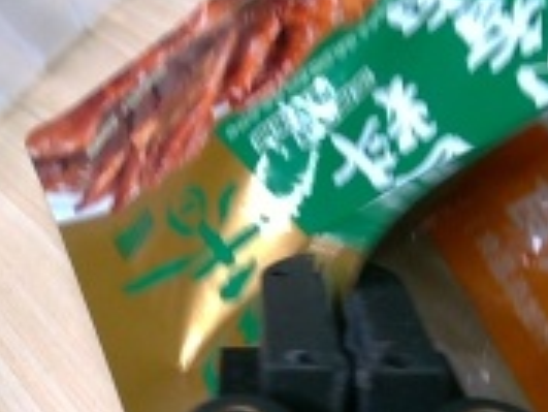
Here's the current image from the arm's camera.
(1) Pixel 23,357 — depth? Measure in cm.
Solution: approx. 21.9 cm
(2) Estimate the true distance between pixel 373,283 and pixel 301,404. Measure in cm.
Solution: approx. 2.9 cm
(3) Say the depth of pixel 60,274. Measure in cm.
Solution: approx. 23.3 cm
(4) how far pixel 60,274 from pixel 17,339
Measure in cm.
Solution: approx. 2.6 cm
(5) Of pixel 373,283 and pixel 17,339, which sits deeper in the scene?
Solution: pixel 17,339
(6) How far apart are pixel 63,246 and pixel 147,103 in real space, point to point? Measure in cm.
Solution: approx. 5.9 cm
